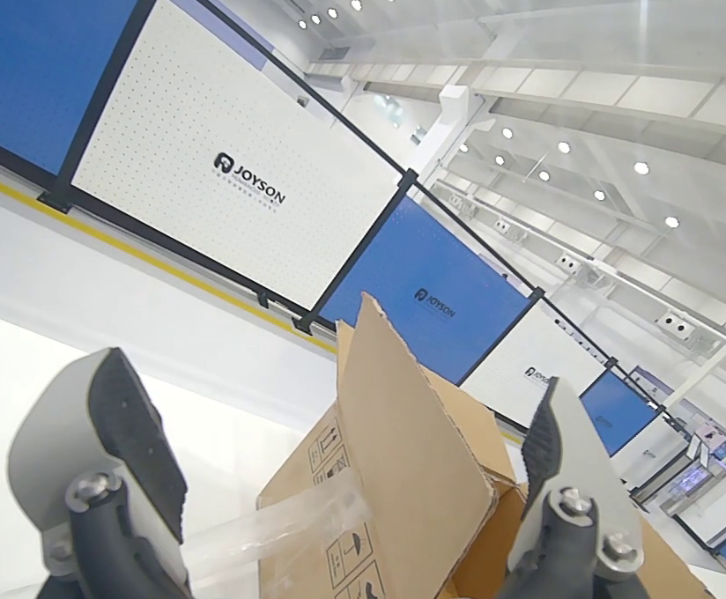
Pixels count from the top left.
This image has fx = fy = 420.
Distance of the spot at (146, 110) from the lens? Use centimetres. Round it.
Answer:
198 centimetres
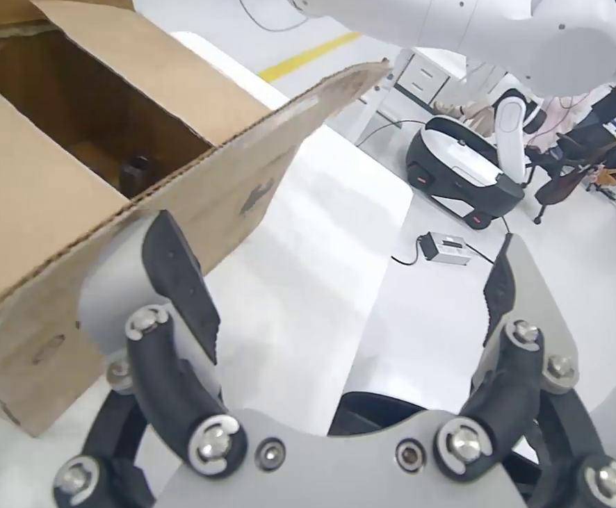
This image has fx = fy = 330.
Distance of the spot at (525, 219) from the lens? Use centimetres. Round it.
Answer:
232 centimetres
